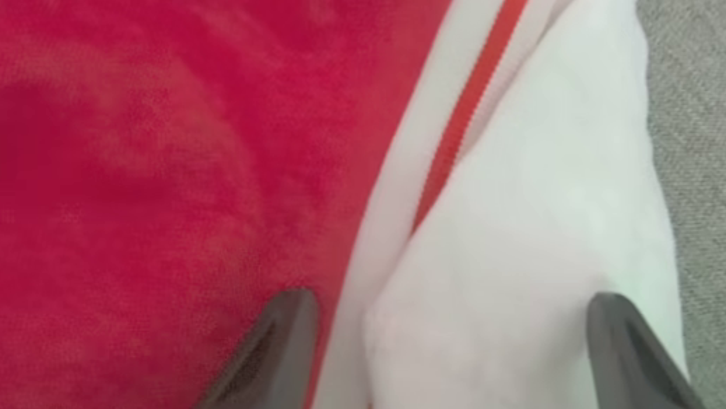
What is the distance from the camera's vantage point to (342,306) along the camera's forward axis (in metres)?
0.105

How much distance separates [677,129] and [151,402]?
0.369 feet

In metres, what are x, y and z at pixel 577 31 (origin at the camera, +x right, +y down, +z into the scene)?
(0.038, -0.031, 0.119)

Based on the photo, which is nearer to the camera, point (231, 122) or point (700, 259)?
point (231, 122)

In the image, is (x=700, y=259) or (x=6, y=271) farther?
(x=700, y=259)

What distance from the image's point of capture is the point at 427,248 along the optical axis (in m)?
0.106

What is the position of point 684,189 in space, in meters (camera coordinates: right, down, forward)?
(0.066, -0.003, 0.138)

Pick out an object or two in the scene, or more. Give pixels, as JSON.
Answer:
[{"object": "white sleeve", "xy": [523, 245]}]

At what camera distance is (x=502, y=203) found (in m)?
0.108

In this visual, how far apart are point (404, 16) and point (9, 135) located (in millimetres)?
60

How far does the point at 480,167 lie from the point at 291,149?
0.030 metres

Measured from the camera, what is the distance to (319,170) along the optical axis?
10.8cm

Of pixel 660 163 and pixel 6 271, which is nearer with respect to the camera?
pixel 6 271

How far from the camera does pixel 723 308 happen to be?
0.135 meters

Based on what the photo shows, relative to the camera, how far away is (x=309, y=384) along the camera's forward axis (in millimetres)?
101

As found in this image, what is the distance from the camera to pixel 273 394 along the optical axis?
8.6cm

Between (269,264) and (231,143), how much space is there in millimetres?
18

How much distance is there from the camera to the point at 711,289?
0.442ft
